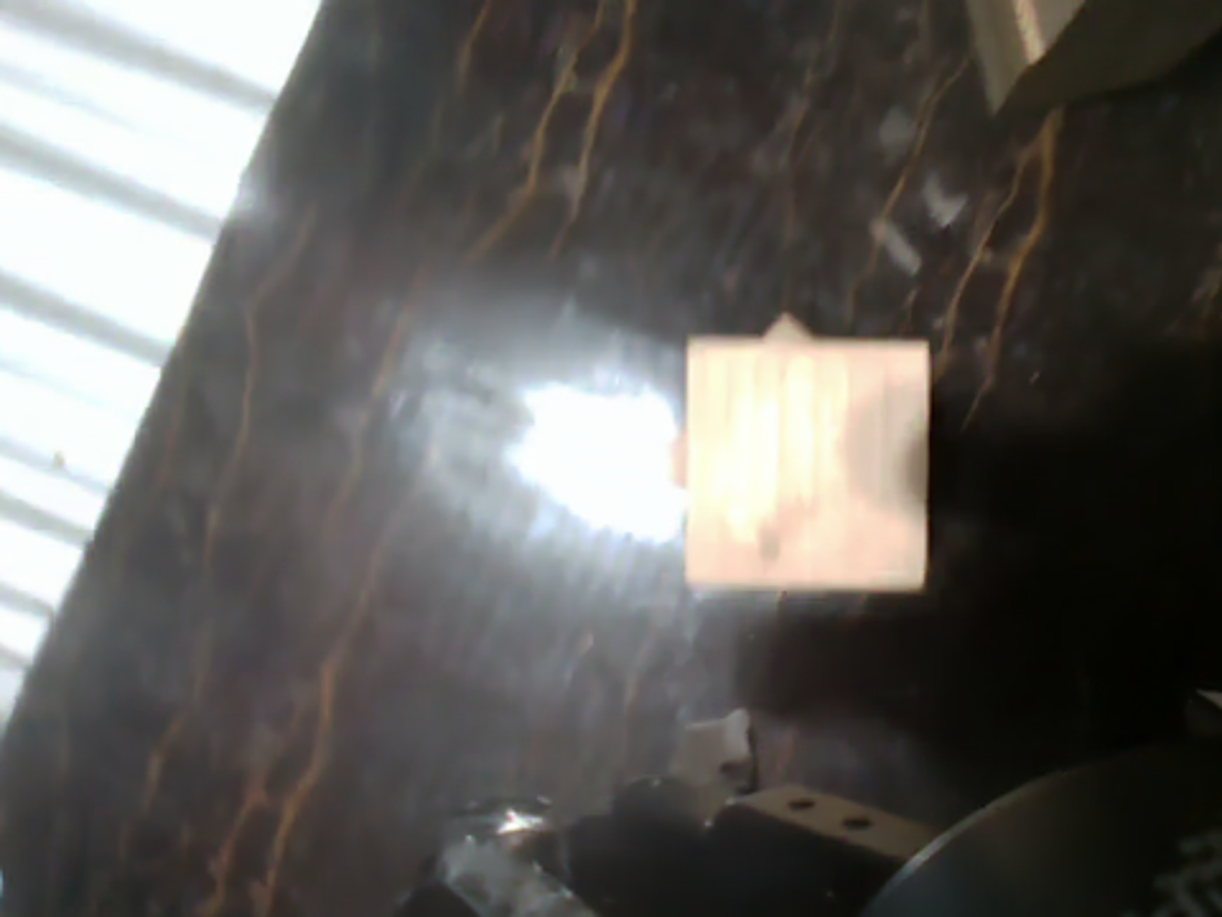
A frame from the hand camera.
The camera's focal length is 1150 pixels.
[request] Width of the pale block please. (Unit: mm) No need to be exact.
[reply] 47 mm
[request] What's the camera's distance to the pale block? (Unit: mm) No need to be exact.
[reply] 228 mm
